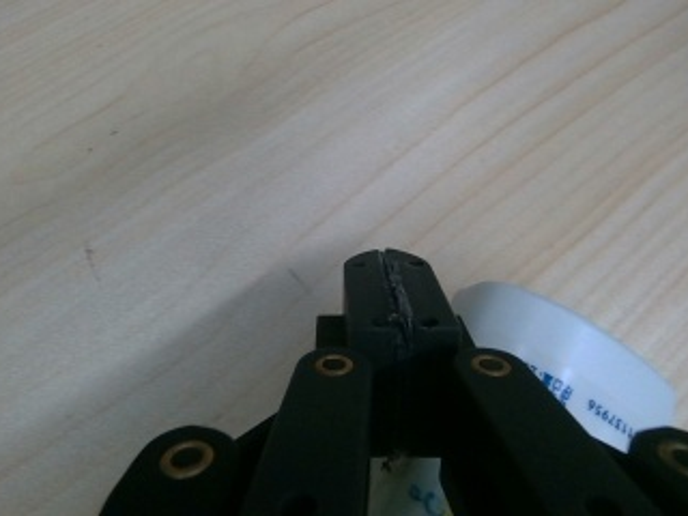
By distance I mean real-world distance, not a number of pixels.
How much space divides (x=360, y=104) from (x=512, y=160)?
0.161 ft

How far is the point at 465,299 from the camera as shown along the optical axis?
0.325 feet

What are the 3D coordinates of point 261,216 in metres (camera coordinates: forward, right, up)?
(0.126, -0.022, 0.011)

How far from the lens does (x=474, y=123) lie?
0.469 ft

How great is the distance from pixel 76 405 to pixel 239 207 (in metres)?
0.062

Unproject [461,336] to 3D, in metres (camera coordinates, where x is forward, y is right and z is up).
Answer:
(0.077, 0.019, -0.013)

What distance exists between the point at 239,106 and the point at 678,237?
13.8 cm

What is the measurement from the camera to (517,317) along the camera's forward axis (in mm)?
91

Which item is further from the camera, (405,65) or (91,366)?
(405,65)

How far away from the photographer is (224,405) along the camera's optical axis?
0.112 metres

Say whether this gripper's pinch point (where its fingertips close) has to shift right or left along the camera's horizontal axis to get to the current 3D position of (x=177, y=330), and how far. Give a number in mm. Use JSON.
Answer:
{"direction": "left", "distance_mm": 50}

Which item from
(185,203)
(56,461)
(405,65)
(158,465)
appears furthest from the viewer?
(405,65)

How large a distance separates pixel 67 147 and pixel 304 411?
10.6 centimetres

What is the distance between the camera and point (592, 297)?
133 millimetres

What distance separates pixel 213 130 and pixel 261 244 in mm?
36

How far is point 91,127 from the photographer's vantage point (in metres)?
0.126

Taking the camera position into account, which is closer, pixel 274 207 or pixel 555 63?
pixel 274 207

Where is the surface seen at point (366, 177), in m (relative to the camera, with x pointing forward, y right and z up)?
(0.133, 0.006, 0.023)

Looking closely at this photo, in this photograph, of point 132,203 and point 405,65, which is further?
point 405,65

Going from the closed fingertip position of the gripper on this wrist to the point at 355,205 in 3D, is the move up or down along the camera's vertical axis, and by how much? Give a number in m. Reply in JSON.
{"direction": "up", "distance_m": 0.022}

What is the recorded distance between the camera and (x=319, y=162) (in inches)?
5.22

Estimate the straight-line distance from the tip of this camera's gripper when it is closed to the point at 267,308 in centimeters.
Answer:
3.0

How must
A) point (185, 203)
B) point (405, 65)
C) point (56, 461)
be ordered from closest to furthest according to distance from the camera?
1. point (56, 461)
2. point (185, 203)
3. point (405, 65)

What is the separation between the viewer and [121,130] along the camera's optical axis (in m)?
0.127

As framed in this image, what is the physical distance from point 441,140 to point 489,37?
44mm

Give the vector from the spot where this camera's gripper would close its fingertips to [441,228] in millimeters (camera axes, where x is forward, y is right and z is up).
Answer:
(19, 19, 16)

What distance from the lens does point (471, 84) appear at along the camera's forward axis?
14.7 centimetres
